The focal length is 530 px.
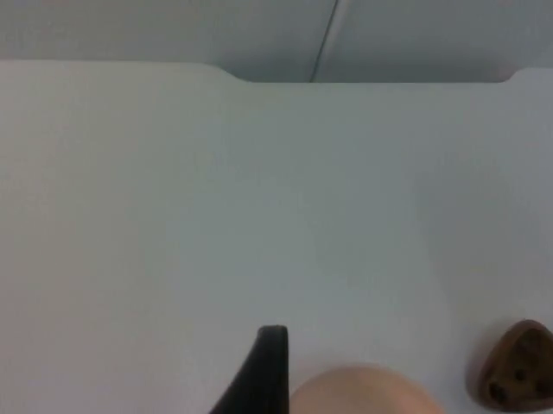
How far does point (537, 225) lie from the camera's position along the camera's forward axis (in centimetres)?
57.7

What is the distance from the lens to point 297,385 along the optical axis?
436mm

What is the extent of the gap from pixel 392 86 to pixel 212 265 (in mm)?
337

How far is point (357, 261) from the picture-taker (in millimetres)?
510

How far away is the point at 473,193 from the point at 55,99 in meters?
0.454

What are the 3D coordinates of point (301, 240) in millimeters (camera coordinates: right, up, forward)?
(21, -23, 511)

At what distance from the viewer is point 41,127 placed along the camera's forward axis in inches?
20.63

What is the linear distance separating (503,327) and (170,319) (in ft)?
1.004

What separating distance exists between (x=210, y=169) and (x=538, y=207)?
0.363 m

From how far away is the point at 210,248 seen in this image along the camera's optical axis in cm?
48.8

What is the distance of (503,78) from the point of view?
2.396ft

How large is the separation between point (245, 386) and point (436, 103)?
623 millimetres

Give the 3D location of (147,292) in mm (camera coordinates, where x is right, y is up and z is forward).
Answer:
(-113, -65, 453)

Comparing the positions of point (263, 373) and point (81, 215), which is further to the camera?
point (81, 215)

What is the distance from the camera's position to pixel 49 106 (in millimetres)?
540

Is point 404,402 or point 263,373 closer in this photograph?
point 263,373

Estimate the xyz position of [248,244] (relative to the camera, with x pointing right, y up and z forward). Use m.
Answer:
(-0.030, -0.026, 0.498)

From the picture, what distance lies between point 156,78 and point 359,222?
0.897ft

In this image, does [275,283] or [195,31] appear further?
[195,31]

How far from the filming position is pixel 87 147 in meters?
0.522

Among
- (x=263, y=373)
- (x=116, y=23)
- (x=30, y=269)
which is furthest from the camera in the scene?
(x=116, y=23)

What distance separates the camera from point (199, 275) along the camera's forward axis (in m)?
0.471

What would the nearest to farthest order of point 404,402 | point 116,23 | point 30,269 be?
point 404,402 → point 30,269 → point 116,23
